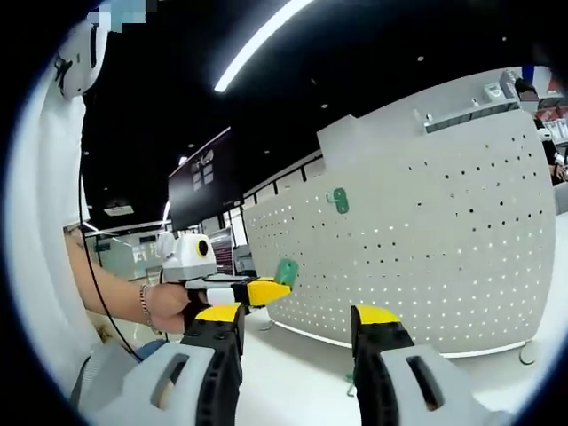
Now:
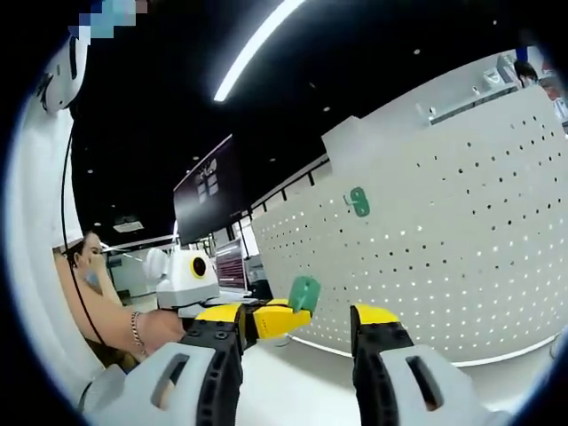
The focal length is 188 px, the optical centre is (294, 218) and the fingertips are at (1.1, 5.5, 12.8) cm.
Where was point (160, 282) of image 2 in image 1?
[167, 260]
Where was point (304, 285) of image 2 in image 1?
[286, 266]
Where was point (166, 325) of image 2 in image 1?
[173, 296]
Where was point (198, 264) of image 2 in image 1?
[202, 246]
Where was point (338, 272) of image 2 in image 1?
[321, 262]
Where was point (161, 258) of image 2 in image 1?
[171, 239]
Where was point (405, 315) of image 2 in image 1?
[388, 304]
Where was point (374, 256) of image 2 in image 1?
[355, 248]
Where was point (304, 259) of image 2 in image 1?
[290, 248]
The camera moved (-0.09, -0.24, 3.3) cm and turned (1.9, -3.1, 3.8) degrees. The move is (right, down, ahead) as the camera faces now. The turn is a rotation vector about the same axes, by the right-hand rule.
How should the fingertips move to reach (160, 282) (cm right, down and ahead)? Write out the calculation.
In image 1: (167, 260)
Lens distortion: too large to triangulate
Depth: about 16.4 cm
Right of the camera: about -15.3 cm
Down from the camera: about 7.3 cm
From the fingertips = (right, down, depth) - fingertips = (-15.3, 7.3, 16.4) - (1.1, 5.5, 12.8) = (-16.4, 1.8, 3.6) cm
Between the fingers? no
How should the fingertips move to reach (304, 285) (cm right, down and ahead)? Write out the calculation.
In image 1: (286, 266)
Lens distortion: too large to triangulate
Depth: about 16.1 cm
Right of the camera: about 0.9 cm
Down from the camera: about 6.0 cm
From the fingertips = (right, down, depth) - fingertips = (0.9, 6.0, 16.1) - (1.1, 5.5, 12.8) = (-0.2, 0.5, 3.3) cm
Between the fingers? no
